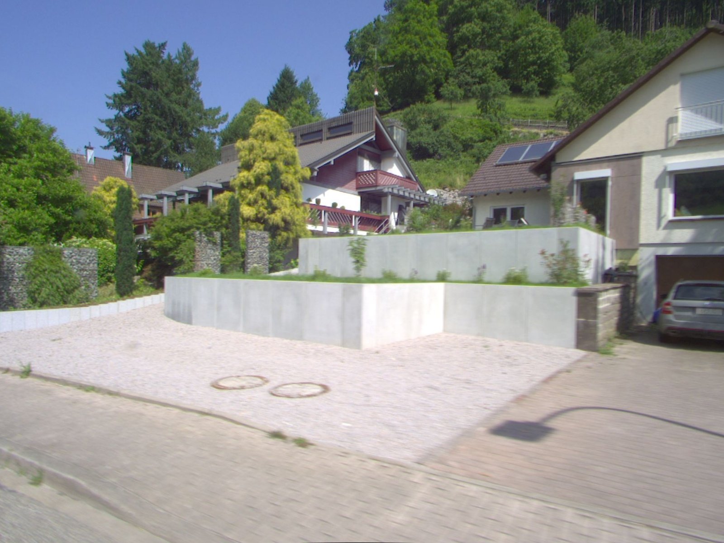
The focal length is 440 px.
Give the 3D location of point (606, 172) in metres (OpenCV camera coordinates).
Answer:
(8.13, -3.16, 14.98)

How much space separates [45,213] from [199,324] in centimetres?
1289

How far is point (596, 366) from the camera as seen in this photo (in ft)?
24.8

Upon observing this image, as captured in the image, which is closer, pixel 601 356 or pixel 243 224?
pixel 601 356

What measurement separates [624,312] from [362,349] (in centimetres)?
811

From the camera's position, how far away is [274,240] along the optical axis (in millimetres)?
18838

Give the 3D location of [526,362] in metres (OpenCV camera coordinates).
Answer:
(2.84, 1.51, 7.70)

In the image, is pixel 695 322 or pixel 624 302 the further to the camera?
pixel 624 302

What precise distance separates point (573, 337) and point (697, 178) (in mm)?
11996

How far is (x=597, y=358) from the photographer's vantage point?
27.7 feet

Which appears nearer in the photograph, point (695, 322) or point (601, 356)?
point (601, 356)

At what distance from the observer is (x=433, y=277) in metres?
13.0

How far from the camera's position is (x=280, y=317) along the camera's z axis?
31.2 feet

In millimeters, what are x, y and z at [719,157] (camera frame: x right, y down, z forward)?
(10604, -3251, 13418)

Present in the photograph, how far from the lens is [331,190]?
25.5 meters

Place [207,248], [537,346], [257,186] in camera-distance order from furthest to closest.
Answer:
[257,186] > [207,248] > [537,346]

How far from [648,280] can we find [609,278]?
2.43 metres

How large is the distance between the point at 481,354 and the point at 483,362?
760mm

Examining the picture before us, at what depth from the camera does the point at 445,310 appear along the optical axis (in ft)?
35.6

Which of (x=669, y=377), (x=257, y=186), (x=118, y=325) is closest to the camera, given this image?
(x=669, y=377)

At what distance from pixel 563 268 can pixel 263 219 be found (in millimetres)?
13610

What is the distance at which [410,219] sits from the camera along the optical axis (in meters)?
24.6

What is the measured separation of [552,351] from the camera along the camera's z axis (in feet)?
29.0
